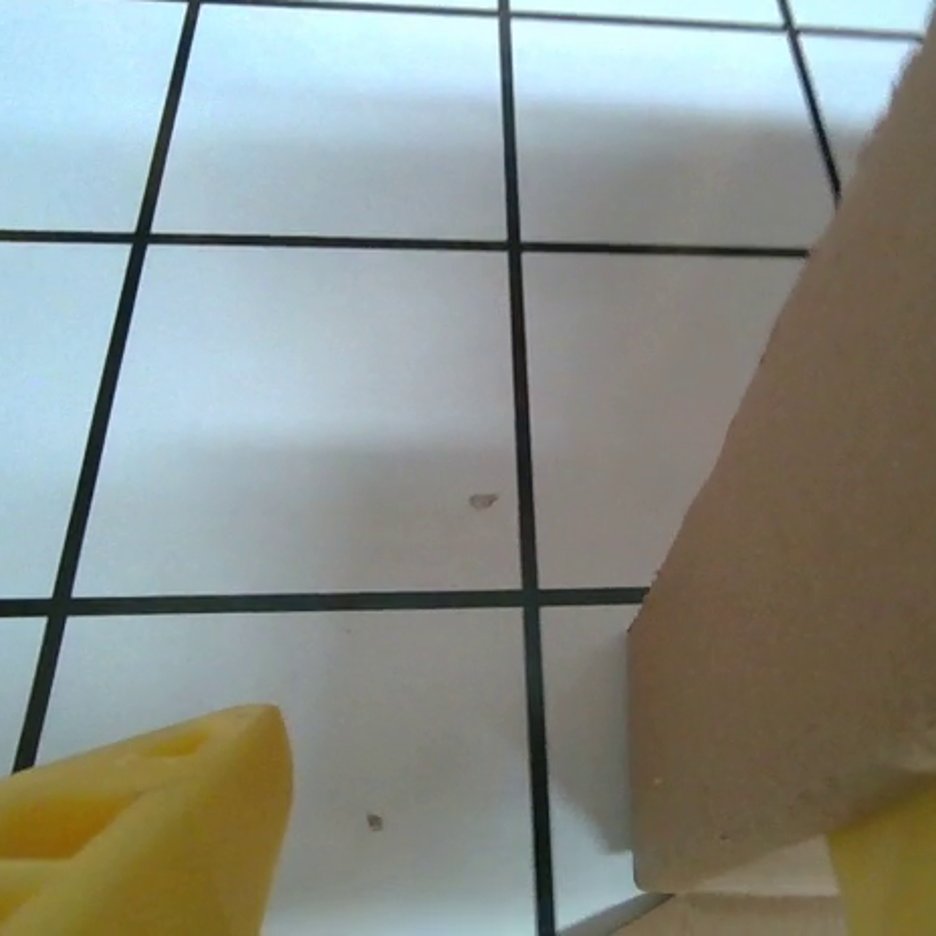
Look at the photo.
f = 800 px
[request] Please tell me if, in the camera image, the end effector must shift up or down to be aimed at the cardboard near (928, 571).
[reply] up
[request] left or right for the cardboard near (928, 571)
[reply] right
